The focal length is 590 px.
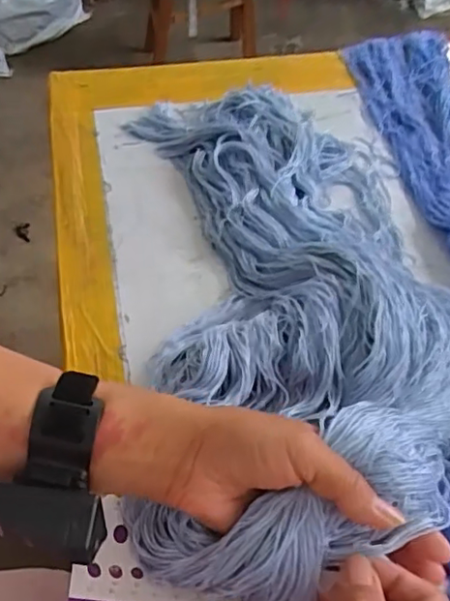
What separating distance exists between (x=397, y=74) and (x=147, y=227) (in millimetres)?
365

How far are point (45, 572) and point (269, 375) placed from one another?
0.268m

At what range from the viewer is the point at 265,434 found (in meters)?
0.311

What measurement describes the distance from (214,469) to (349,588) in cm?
8.8

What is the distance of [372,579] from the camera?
30.2cm

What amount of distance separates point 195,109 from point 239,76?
79 mm

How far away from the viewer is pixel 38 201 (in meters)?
1.502

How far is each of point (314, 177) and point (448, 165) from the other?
13.2cm

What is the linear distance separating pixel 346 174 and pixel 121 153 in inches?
8.84

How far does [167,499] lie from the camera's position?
0.321m

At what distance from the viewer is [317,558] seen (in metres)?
0.311

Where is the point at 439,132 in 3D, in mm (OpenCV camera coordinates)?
(209, -165, 675)

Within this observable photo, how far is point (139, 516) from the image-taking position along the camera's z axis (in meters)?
0.362

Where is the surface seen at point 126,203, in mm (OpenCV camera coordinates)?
(-100, -92, 580)

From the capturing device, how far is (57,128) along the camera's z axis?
632 mm

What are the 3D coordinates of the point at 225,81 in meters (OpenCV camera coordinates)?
(-0.008, -0.245, 0.718)

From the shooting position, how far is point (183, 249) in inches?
21.30

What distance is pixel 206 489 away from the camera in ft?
1.029
